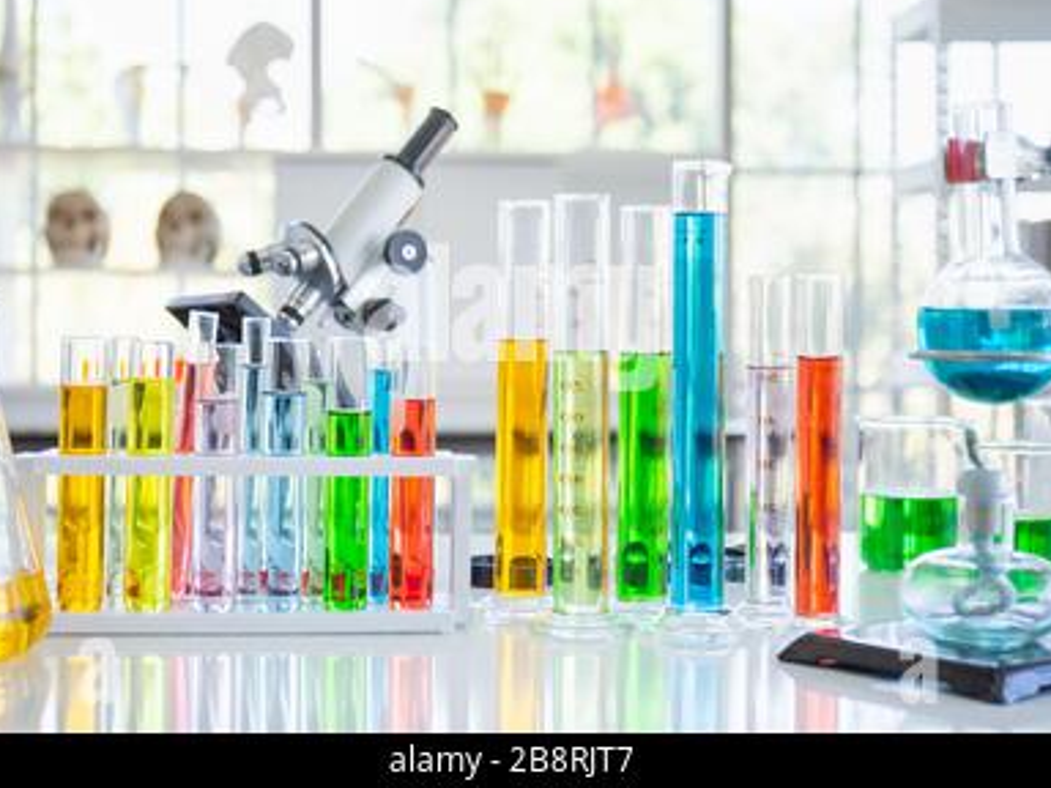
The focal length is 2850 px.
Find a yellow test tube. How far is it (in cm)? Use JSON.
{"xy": [80, 488], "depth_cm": 157.6}
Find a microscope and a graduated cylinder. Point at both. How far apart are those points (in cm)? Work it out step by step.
Microscope: at (343, 253), depth ≈ 189.9 cm
Graduated cylinder: at (578, 403), depth ≈ 158.4 cm
Gap in the image plane ≈ 17.7 cm
Depth gap = 189.9 - 158.4 = 31.5 cm
Distance = sqrt(gap in the image plane^2 + depth gap^2) = sqrt(17.7^2 + 31.5^2) = 36.1 cm
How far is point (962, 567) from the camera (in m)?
1.452
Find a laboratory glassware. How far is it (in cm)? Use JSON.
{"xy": [699, 392], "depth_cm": 159.4}
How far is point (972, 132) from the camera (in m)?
1.485
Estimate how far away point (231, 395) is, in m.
1.603
